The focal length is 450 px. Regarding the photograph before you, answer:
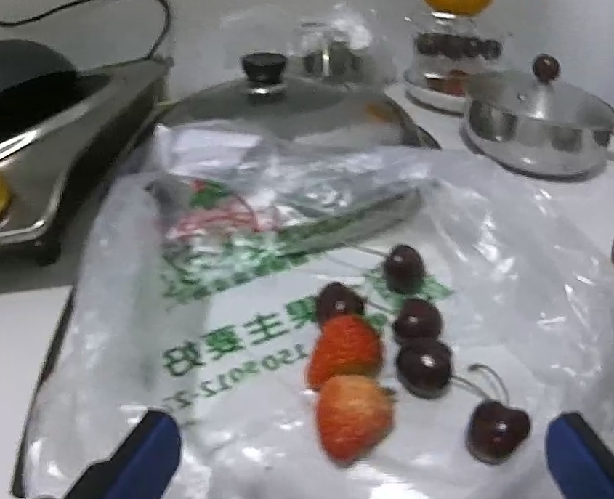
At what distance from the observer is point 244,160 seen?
0.273 meters

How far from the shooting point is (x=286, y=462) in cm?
18.0

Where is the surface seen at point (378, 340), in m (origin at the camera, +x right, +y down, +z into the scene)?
(0.034, 0.042, 0.204)

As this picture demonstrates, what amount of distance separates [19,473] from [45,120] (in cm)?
29.1

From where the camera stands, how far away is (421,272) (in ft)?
0.845

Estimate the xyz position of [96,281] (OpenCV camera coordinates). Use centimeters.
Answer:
(-9.3, 1.2, 17.9)

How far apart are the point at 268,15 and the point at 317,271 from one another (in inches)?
18.45

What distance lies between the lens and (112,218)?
0.201m

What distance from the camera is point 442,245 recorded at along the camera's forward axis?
0.913 feet

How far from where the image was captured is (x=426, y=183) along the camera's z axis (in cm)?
26.4

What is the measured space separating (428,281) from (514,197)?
0.075 m

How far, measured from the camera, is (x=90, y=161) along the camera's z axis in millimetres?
335

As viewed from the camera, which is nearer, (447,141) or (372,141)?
(372,141)

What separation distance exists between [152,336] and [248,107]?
233 mm

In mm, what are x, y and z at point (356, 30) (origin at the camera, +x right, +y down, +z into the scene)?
(52, -264, 486)

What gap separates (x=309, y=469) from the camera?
0.176 metres

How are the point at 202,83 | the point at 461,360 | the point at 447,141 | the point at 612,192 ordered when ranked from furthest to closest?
the point at 202,83, the point at 447,141, the point at 612,192, the point at 461,360

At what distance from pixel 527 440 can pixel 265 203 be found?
202mm

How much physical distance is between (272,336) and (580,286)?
0.548 feet

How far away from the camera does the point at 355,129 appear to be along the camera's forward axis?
0.356 meters

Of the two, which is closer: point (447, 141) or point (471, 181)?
point (471, 181)

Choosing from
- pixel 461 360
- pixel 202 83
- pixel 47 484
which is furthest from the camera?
pixel 202 83

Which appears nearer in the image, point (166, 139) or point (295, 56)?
point (166, 139)
